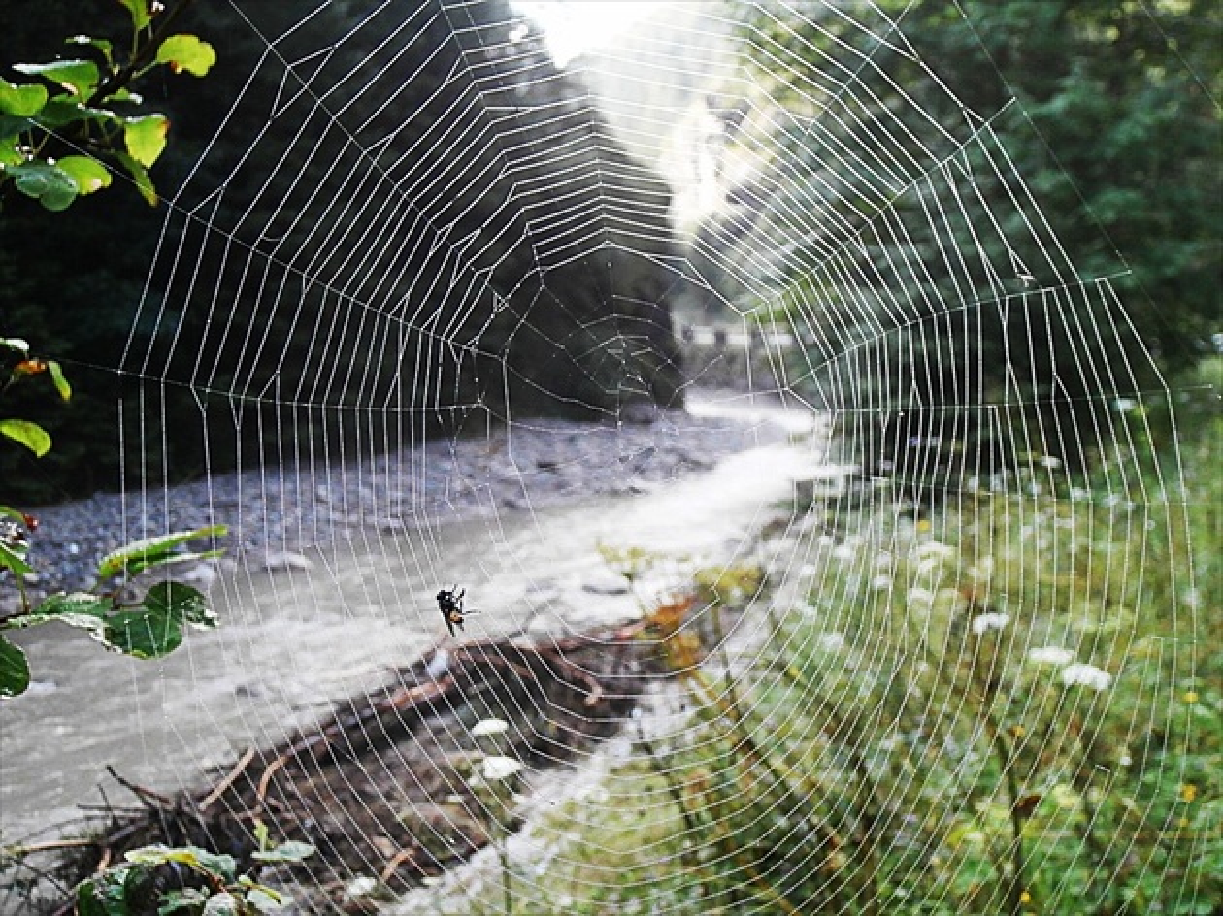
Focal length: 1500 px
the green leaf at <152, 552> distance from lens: 19.8 inches
